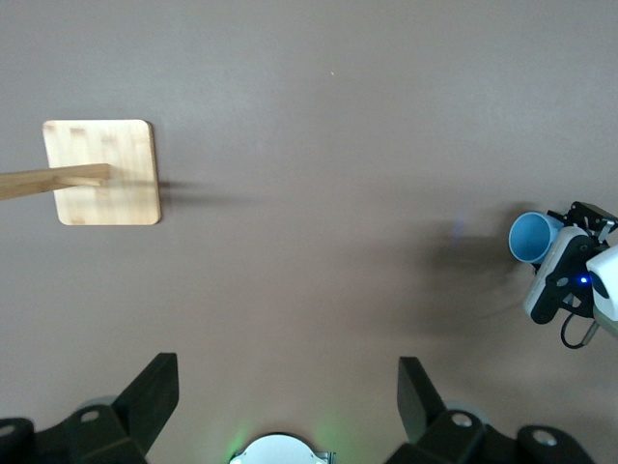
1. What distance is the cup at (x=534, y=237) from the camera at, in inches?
The distance between the lens and the cup at (x=534, y=237) is 20.0 in.
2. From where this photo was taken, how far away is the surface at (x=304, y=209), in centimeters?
Relative to the camera, the surface at (x=304, y=209) sits at a depth of 59.2 cm.
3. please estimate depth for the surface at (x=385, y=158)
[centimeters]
The distance between the lens and the surface at (x=385, y=158) is 57.2 cm.
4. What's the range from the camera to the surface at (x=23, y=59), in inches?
The estimated depth of the surface at (x=23, y=59) from the camera is 21.2 in.
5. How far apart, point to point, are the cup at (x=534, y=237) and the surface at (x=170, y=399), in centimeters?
As the crow flies, the cup at (x=534, y=237) to the surface at (x=170, y=399) is 51.6 cm.
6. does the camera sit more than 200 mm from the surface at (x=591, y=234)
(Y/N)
Y
